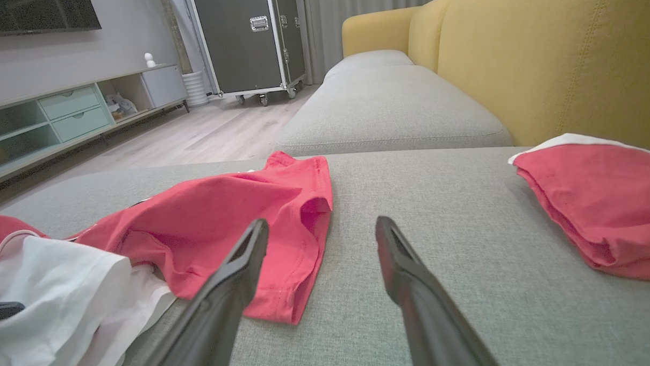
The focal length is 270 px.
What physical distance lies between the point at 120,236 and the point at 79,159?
7.838 feet

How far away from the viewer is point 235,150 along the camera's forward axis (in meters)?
1.65

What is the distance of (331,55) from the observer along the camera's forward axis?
11.241 ft

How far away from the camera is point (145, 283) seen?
0.695 ft

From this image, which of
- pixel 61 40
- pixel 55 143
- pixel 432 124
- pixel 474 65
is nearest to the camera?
pixel 432 124

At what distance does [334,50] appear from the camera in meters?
3.40

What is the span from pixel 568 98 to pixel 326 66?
10.871 ft

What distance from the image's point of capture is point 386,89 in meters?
0.86

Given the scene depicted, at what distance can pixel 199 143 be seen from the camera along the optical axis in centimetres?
186.4

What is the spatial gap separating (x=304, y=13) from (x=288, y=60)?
0.98 meters

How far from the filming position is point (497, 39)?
2.352 feet

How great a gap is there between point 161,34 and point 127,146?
1.67m

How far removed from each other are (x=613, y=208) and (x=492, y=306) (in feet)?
0.44

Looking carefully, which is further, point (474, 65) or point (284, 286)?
point (474, 65)

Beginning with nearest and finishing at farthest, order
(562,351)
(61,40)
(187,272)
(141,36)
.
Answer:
(562,351)
(187,272)
(61,40)
(141,36)

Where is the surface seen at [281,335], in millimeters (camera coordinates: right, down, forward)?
(-29, 100, 165)

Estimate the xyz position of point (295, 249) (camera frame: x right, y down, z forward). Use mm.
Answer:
(-25, 55, 217)

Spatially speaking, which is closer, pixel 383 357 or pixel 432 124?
pixel 383 357

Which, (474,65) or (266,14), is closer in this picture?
(474,65)

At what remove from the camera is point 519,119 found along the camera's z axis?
586 millimetres

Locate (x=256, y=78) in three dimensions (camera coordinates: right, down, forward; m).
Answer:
(-0.655, -0.988, 2.581)

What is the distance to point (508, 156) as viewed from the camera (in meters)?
0.37

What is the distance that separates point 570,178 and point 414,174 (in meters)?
0.15
